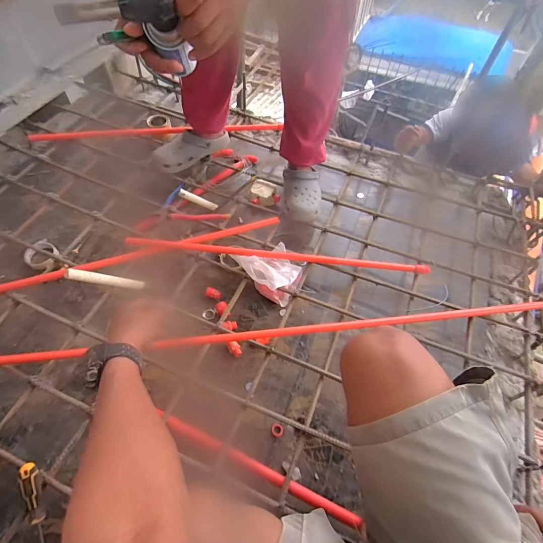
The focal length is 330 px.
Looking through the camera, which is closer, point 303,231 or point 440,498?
point 440,498

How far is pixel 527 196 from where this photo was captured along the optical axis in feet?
3.825

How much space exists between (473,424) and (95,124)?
1510 mm

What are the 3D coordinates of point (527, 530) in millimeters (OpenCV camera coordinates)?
(347, 352, 450)

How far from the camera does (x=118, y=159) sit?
122.5 cm

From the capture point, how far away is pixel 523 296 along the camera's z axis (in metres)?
1.008

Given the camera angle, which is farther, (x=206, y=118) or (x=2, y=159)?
(x=2, y=159)

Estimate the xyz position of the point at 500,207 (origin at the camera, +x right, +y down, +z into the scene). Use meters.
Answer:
(0.872, -0.243, 1.263)

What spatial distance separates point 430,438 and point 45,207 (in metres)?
1.218

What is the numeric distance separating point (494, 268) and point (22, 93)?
1.754 m

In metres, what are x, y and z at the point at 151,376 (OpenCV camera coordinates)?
(-0.311, 0.271, 0.857)

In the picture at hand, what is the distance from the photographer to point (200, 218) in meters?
1.042

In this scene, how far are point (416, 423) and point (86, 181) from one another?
1.252m

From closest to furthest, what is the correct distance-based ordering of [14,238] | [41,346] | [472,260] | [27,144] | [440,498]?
[440,498] → [41,346] → [14,238] → [472,260] → [27,144]

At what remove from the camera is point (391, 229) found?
1.219m

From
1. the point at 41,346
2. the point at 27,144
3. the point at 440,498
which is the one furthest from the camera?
the point at 27,144

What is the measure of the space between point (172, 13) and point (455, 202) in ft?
3.845

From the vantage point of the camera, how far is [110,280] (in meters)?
0.881

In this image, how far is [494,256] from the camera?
1.132m

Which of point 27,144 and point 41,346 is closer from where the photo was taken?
point 41,346

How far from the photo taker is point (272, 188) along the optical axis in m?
1.163

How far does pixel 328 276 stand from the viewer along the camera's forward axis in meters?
1.058

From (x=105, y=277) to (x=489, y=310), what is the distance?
3.466 feet
